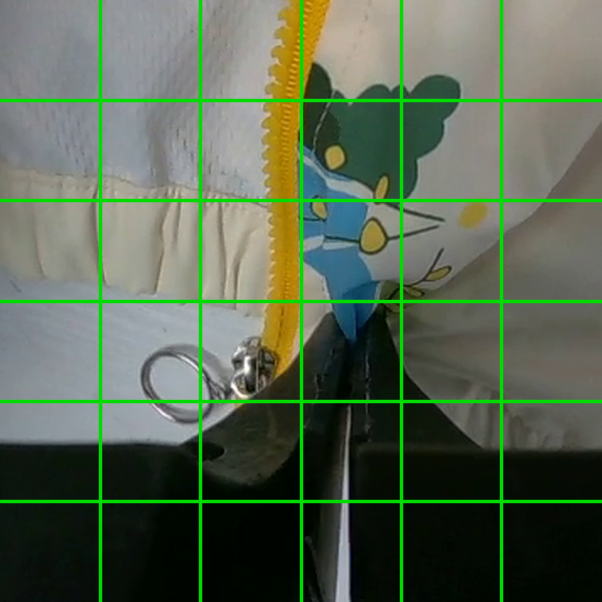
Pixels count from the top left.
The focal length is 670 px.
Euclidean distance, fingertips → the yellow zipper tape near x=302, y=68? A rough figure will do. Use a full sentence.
Distance from the claw tips to the yellow zipper tape near x=302, y=68 is estimated at 0.06 m.
